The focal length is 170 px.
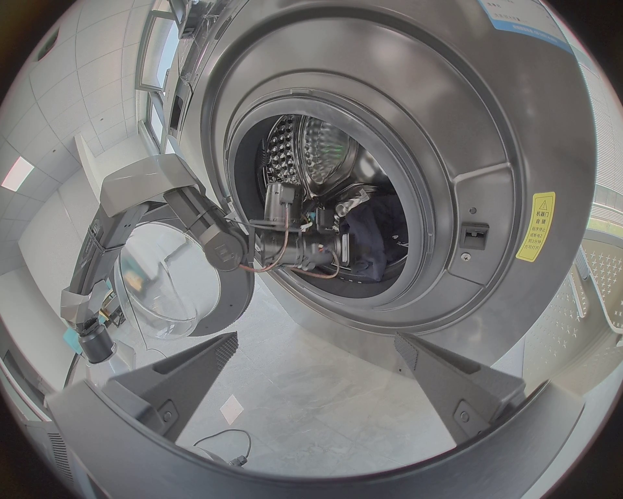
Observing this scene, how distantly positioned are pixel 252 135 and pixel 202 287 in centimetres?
34.3

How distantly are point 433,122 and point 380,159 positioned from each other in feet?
0.152

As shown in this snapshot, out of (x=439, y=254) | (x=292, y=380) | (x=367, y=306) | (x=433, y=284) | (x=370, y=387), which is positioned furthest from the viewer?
(x=292, y=380)

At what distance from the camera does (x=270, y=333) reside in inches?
26.93

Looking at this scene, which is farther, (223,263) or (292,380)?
(292,380)

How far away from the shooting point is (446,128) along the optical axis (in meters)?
0.072

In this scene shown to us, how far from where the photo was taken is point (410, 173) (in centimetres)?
10.7

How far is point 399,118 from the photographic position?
0.088 metres

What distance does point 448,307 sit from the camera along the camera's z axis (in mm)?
152

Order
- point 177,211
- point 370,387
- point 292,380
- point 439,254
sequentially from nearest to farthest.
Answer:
point 439,254
point 177,211
point 370,387
point 292,380

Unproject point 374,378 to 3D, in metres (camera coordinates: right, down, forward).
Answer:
(0.179, 0.377, 0.394)

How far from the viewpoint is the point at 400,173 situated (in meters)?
0.110

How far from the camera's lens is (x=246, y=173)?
0.259 metres

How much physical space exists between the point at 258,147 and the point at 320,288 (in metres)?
0.279

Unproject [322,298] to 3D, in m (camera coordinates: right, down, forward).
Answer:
(0.021, 0.105, 0.349)

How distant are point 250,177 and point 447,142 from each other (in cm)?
28.1

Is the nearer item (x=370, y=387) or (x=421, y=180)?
(x=421, y=180)

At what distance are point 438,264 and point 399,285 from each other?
5.8 cm

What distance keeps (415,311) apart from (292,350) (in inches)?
20.92

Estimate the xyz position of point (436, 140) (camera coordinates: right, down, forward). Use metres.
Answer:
(0.081, -0.070, 0.081)

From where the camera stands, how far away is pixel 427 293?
0.163 meters

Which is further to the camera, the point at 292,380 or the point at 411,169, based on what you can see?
the point at 292,380

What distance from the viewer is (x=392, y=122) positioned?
9.2 centimetres
